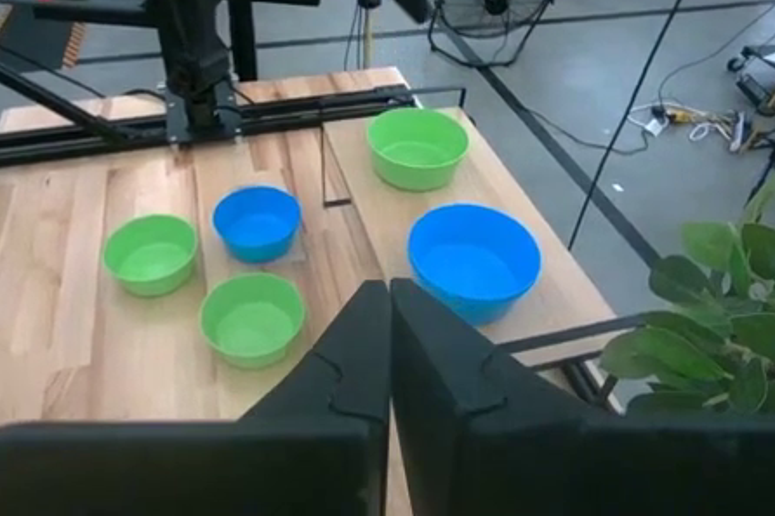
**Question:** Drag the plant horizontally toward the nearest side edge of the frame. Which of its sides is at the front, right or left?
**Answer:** right

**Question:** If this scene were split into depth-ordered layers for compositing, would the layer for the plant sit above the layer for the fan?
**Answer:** yes

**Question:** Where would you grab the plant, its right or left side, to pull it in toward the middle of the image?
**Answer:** left

